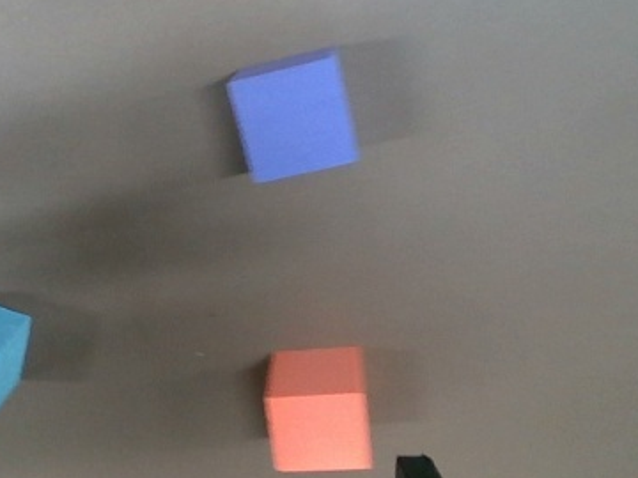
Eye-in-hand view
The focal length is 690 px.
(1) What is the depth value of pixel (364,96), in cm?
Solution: Approx. 43.3 cm.
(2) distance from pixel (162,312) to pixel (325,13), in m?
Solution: Approx. 0.239 m.
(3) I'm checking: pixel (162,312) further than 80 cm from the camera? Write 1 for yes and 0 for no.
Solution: 0
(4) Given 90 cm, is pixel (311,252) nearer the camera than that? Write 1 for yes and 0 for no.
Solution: 1
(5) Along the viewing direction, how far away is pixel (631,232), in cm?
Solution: Approx. 46.5 cm.
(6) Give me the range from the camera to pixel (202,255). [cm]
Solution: Approx. 47.8 cm.
